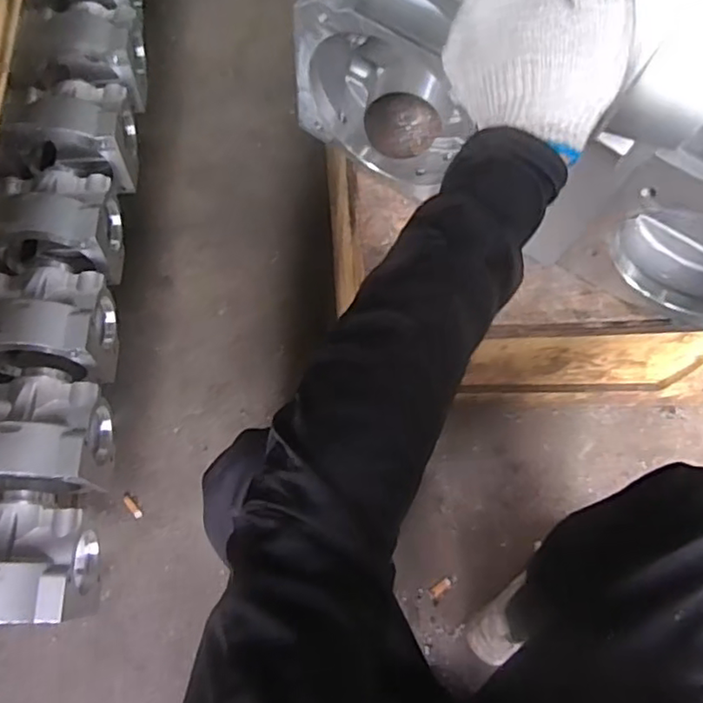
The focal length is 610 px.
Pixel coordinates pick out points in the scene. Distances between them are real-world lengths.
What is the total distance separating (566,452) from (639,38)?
0.807m

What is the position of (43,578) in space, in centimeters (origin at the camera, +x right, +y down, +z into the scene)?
(-35.1, 25.9, 64.9)

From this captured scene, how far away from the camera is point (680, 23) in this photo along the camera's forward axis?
0.335 m

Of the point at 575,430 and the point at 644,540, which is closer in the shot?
the point at 644,540

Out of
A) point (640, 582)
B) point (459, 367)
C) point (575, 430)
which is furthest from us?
point (575, 430)

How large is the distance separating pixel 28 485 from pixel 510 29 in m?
0.753

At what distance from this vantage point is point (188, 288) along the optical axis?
111.4 centimetres

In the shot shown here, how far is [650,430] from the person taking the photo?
1.077 metres

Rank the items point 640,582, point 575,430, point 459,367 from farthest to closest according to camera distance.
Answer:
1. point 575,430
2. point 640,582
3. point 459,367

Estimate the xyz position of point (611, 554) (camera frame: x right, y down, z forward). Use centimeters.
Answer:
(23.7, 19.1, 59.0)

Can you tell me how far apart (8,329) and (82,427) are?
0.153 metres

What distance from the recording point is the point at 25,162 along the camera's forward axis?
35.86 inches

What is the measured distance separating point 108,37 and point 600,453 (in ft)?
3.319

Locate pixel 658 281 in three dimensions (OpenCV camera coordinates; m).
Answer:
(0.271, -0.059, 0.590)

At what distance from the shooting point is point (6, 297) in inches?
28.82

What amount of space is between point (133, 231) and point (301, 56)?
71.0 centimetres

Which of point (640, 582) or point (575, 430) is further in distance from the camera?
point (575, 430)

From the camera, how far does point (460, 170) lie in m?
0.349

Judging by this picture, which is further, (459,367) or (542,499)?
(542,499)

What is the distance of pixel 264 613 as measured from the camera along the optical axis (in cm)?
24.4

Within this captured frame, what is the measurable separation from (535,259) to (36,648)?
889 mm

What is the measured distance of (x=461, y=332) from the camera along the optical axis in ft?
1.057

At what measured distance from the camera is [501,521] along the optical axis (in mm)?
1011
